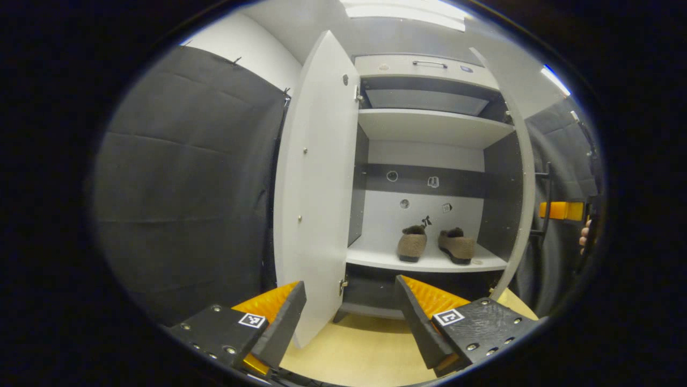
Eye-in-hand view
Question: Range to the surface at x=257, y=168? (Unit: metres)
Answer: 0.986 m

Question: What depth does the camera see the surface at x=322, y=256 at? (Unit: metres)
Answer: 0.300 m

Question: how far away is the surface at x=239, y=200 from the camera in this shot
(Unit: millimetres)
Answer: 849 mm

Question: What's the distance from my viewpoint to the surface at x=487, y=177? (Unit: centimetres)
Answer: 50.7 cm

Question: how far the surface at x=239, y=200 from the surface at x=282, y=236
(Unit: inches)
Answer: 33.0 in

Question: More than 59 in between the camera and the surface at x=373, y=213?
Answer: No

